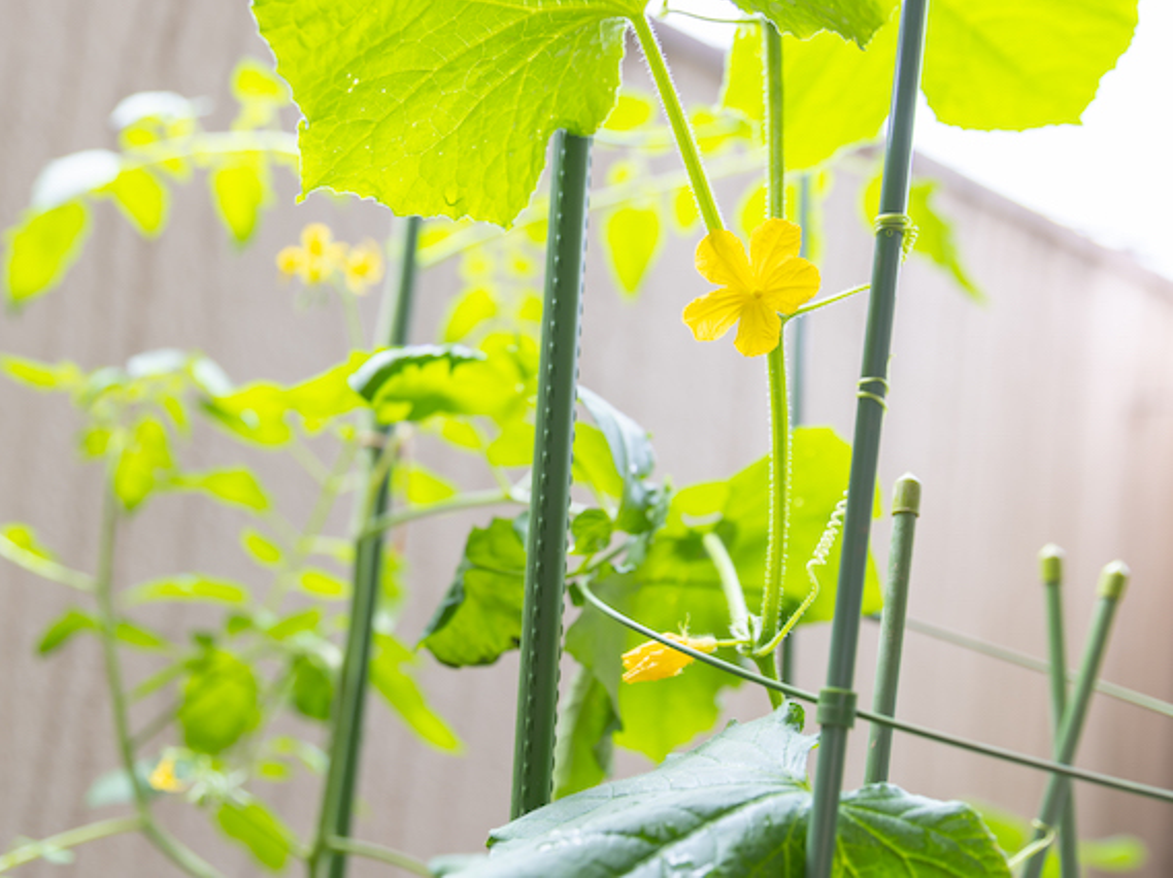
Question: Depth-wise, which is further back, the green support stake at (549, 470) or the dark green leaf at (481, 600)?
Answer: the dark green leaf

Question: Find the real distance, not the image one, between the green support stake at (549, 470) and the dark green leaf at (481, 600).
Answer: 13.5 cm

